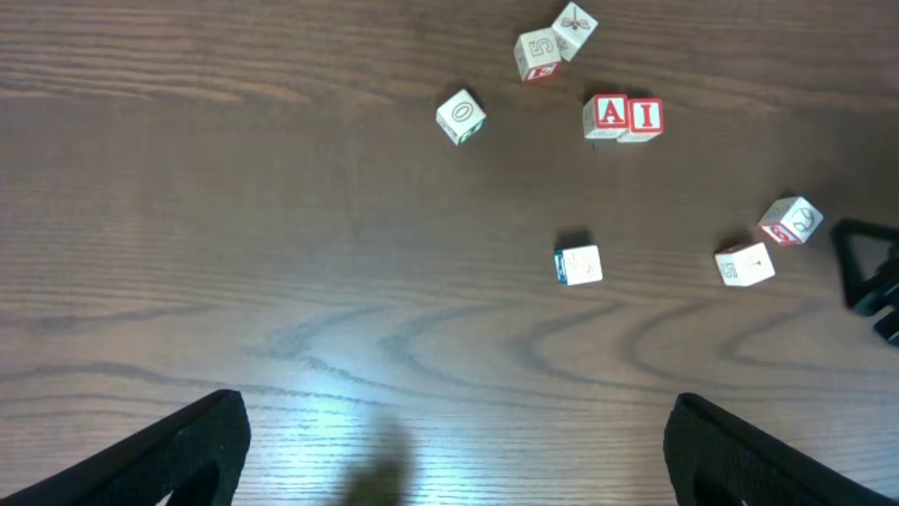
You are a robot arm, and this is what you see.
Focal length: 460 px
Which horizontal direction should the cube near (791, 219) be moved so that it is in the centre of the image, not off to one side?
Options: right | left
left
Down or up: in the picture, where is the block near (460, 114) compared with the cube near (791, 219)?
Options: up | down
up
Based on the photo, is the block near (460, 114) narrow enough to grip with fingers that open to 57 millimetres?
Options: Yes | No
Yes
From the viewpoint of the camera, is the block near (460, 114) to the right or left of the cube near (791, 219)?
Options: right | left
left
